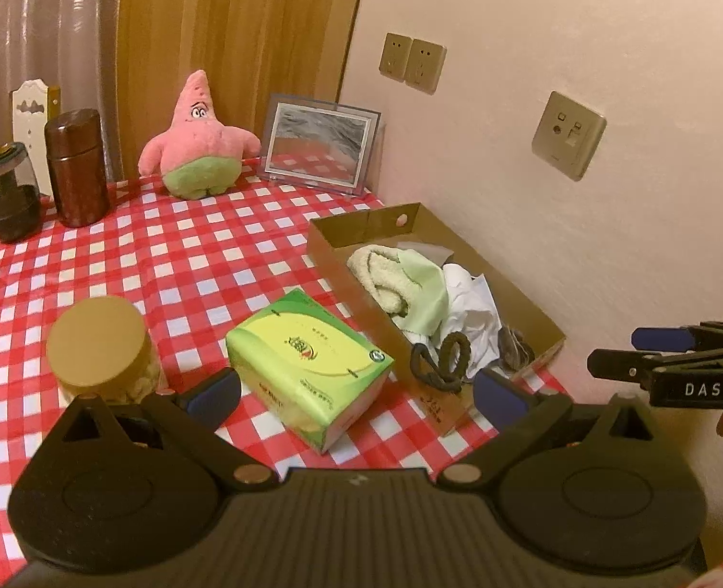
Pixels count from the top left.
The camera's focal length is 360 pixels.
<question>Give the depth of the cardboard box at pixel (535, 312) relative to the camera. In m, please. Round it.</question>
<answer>0.45</answer>
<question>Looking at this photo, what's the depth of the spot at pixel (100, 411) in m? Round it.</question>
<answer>0.07</answer>
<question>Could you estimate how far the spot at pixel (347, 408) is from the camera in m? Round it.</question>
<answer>0.29</answer>
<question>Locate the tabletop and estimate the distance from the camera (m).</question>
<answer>(175, 269), 0.46 metres</answer>
